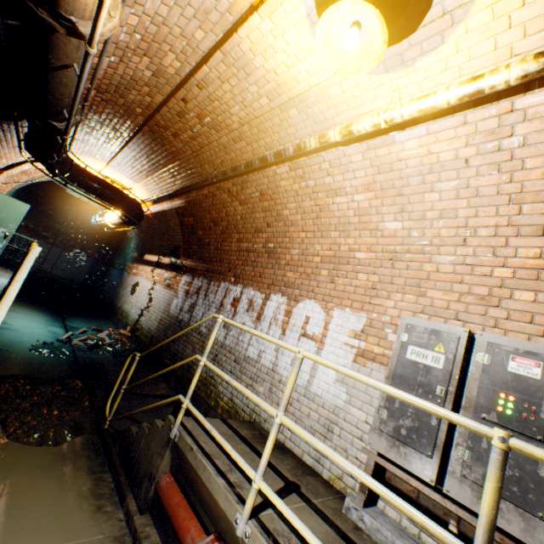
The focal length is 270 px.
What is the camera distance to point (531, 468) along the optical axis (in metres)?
1.84

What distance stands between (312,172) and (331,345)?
236 cm

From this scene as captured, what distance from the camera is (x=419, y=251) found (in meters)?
3.01

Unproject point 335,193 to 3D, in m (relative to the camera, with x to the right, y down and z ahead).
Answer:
(0.85, -1.06, 3.65)

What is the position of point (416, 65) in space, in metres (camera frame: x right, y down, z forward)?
(1.23, -1.76, 2.32)

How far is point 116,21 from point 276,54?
143cm

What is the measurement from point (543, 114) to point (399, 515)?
3531 mm

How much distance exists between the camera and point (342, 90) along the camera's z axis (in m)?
2.81

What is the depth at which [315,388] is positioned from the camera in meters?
3.52

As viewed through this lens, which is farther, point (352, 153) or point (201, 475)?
point (352, 153)

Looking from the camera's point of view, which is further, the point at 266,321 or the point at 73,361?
the point at 73,361

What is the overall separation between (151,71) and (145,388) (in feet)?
17.8

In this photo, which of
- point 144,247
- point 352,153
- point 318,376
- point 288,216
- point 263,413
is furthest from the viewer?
point 144,247

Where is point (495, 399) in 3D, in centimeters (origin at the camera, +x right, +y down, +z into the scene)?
(172, 98, 208)

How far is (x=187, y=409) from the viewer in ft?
15.8

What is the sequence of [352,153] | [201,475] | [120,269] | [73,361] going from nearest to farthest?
[201,475]
[352,153]
[73,361]
[120,269]

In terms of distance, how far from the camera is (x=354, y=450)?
9.62ft

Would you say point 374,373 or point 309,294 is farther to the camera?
point 309,294

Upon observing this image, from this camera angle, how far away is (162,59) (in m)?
3.24

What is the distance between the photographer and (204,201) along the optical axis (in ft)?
20.5

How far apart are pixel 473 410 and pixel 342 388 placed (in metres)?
1.37

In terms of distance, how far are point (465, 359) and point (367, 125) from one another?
229 centimetres

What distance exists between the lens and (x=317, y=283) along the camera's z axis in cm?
406
